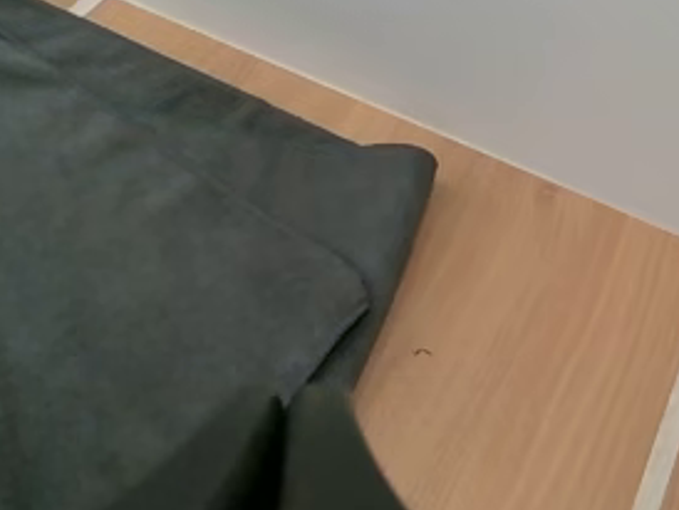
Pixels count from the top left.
- the spot at <519, 87> distance to camera: 0.54 m
- 3D distance between the spot at <519, 87> and the spot at <578, 305>: 0.13 m
- 3D distance between the spot at <256, 332> and the spot at <358, 211>: 0.09 m
- true distance the spot at <358, 508> to the spot at <291, 125>: 0.52 m
- depth at the spot at <276, 283>: 0.52 m
